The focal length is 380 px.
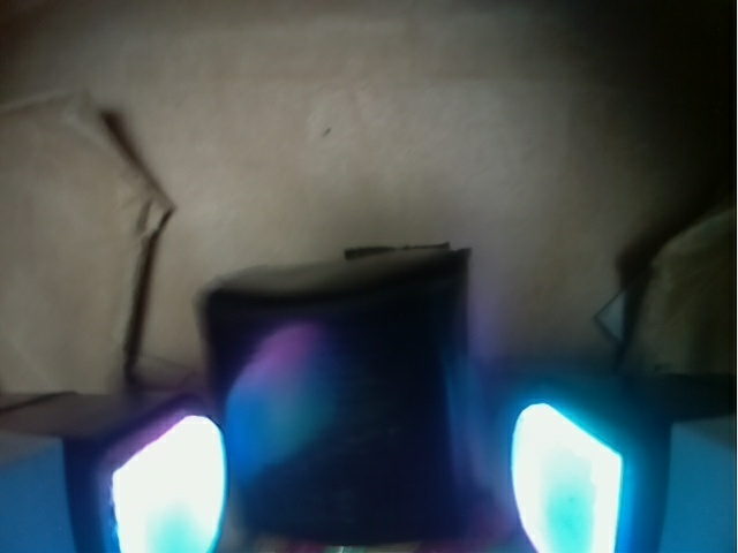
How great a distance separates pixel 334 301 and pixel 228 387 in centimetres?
2.1

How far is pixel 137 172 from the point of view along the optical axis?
0.074 meters

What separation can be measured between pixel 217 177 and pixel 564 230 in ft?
0.223

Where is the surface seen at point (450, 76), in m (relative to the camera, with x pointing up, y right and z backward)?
(0.038, 0.018, -0.068)

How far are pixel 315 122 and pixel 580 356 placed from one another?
70 millimetres

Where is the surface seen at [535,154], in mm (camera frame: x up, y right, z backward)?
(24, 35, -70)

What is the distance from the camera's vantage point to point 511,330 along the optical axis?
2.95 inches

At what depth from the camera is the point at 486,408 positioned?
0.077 metres

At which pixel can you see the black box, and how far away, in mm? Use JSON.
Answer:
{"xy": [346, 393], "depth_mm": 56}

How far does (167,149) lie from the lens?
7.3cm

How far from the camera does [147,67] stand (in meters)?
0.071

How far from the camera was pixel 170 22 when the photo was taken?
6.8 centimetres

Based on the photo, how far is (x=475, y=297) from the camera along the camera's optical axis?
0.074 m

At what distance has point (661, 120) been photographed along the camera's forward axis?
6.7cm

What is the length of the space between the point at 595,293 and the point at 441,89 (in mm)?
49
